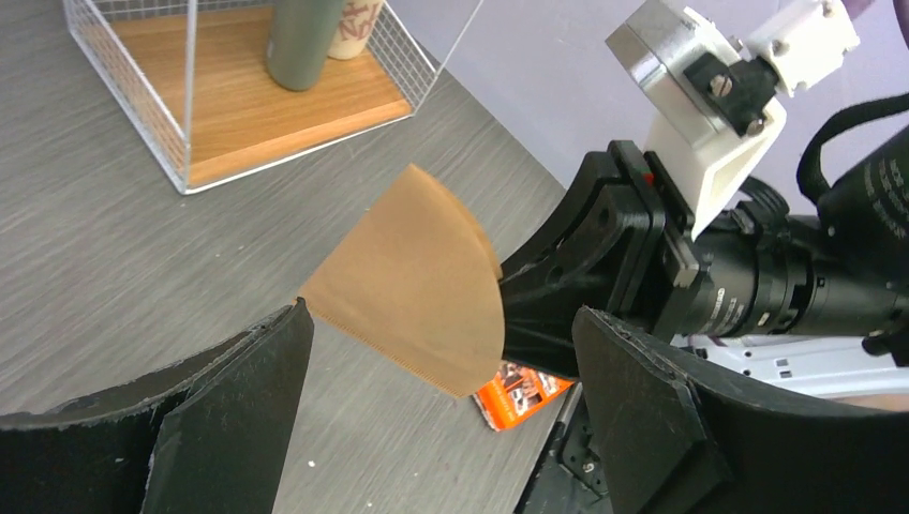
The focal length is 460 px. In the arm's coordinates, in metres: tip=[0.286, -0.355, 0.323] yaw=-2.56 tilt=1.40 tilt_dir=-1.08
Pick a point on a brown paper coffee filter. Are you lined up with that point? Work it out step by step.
Brown paper coffee filter: at (402, 288)
Where the gripper would land if lowered straight down: (280, 438)
Offset right in the picture ≈ 0.006 m
Offset up in the picture ≈ 0.033 m
Picture right, in the arm's axes = (cos(yaw), sin(yaw)) = (cos(-2.56), sin(-2.56)) = (-0.836, -0.549)
Picture up, in the arm's axes = (-sin(yaw), cos(yaw)) = (0.549, -0.836)
Move = offset right × picture right + offset up × picture up = 0.006 × (-0.836, -0.549) + 0.033 × (0.549, -0.836) = (0.013, -0.031) m
New position = tip + move = (0.286, -0.355) + (0.013, -0.031) = (0.299, -0.386) m
Distance to move = √(0.013² + (-0.031)²) = 0.034 m
Lined up (within 0.02 m)? 0.034 ≥ 0.02, so no
